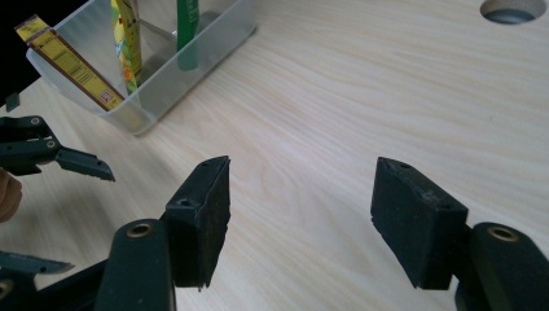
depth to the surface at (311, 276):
19cm
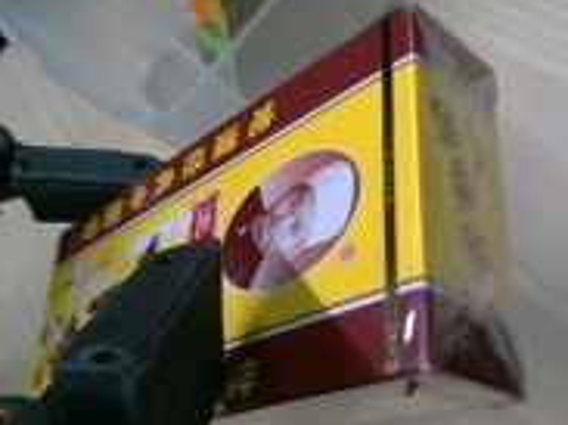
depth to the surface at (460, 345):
10cm
